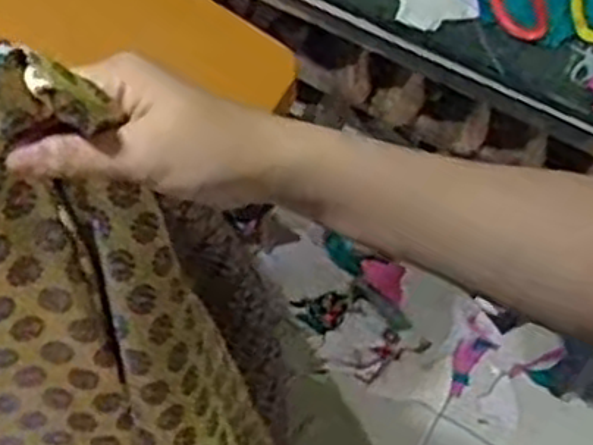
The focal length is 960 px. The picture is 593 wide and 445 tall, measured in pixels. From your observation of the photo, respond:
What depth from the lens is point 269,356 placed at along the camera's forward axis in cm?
135.1

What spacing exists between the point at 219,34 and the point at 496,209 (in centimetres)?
47.6

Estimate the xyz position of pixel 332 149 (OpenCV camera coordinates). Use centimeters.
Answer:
(1.5, -3.1, 41.1)

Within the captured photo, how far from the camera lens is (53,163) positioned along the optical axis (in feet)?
1.242

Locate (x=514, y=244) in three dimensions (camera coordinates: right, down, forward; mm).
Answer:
(94, 10, 419)

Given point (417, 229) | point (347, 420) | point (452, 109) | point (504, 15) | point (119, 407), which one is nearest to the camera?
point (417, 229)

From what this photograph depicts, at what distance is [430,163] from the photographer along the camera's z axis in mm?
418

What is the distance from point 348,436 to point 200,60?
65.3 centimetres

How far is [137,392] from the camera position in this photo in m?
0.463

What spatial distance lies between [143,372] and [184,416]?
0.048 m

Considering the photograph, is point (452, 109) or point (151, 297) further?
point (452, 109)

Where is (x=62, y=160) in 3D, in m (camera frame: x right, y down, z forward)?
(-0.093, -0.024, 0.378)

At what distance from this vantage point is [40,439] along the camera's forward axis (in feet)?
1.590

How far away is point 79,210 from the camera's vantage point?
40.5 cm

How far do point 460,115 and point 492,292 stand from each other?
0.690 metres

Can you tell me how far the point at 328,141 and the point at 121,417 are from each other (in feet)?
0.593

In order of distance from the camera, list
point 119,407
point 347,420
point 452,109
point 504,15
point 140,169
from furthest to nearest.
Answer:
1. point 347,420
2. point 452,109
3. point 504,15
4. point 119,407
5. point 140,169

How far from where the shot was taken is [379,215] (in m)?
0.420

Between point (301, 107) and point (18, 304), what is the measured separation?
93.6 cm

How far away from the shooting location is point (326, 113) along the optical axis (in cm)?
128.4

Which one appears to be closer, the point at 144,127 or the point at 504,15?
the point at 144,127

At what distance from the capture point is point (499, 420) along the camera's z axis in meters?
1.352

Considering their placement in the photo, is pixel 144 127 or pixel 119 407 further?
pixel 119 407
